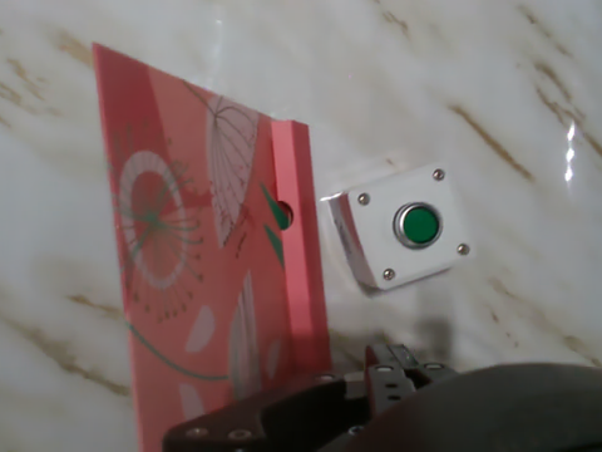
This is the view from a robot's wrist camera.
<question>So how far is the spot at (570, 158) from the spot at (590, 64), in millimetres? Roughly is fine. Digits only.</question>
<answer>78</answer>
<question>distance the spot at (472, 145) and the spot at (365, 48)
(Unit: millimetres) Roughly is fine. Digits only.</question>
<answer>113</answer>
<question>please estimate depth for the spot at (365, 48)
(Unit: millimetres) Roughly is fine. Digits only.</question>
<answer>441</answer>
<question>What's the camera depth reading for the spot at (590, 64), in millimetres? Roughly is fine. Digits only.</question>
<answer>464</answer>
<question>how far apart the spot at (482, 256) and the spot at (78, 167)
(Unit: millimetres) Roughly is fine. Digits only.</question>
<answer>317</answer>
